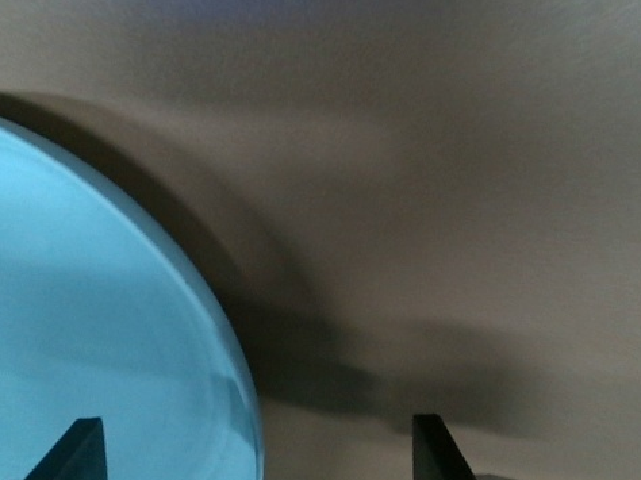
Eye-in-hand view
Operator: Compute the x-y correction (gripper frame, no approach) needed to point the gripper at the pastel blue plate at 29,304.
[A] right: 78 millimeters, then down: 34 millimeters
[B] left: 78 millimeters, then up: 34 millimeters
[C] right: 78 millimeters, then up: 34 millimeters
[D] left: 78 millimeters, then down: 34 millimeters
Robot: B
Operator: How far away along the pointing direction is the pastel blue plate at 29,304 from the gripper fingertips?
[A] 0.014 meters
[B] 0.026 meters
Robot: A
